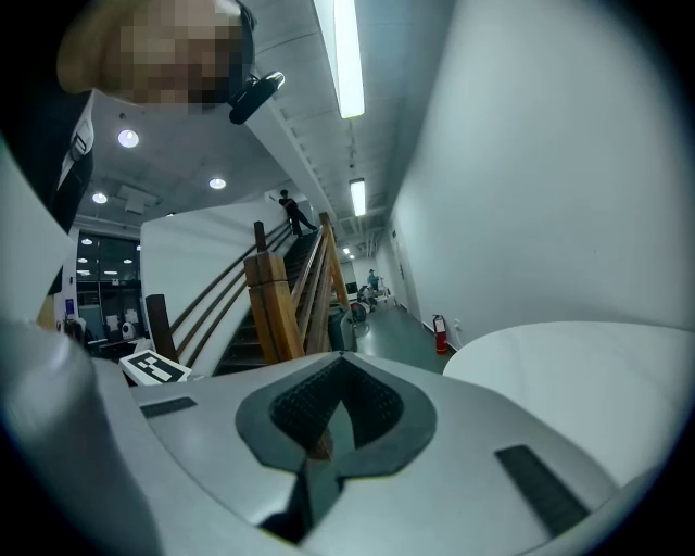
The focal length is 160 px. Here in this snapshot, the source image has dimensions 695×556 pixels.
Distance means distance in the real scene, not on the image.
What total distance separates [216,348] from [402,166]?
3.345 meters

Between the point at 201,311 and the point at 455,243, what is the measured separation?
2808 mm

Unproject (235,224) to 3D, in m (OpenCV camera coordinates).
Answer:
(-2.043, -0.910, 2.553)

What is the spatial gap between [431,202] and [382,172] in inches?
56.46

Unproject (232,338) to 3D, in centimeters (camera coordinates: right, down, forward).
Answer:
(-158.8, 88.1, 190.4)

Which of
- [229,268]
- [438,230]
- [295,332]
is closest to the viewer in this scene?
[295,332]

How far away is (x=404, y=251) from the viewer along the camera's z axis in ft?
10.107

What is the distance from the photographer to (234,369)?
1.437 m

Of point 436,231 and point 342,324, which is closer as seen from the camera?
point 436,231

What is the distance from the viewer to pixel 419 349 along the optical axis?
2.064 m

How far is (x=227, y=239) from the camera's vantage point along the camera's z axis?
7.570ft

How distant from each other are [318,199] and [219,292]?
81.51 inches

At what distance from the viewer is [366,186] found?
285.7cm

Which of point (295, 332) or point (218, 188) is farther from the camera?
point (218, 188)

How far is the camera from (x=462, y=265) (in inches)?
47.60

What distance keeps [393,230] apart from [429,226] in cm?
195.6

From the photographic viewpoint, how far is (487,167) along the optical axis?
63.8 centimetres

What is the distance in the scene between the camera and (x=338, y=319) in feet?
7.068

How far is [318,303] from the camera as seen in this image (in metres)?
1.611

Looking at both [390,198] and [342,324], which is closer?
[342,324]

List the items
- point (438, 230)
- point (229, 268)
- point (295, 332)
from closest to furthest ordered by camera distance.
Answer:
point (295, 332)
point (438, 230)
point (229, 268)

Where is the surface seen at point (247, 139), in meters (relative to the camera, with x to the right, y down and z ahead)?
(-2.884, -3.856, 3.431)

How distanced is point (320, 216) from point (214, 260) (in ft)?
6.569
